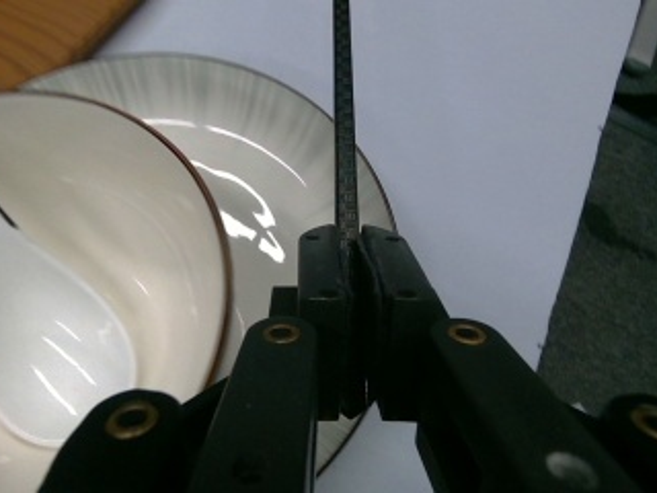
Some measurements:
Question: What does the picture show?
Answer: A black gripper holds a thin, dark, patterned stick above a white table with a pale plate, a cream bowl with a brown rim and a white object inside it.

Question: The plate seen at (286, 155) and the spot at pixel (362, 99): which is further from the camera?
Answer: The spot at pixel (362, 99)

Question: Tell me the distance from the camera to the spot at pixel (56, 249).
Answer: 14.8 centimeters

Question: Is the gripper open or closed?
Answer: Closed on a thin dark stick.

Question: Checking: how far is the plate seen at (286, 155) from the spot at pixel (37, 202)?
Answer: 9.2 centimeters

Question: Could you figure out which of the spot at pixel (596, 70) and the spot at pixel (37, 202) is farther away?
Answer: The spot at pixel (596, 70)

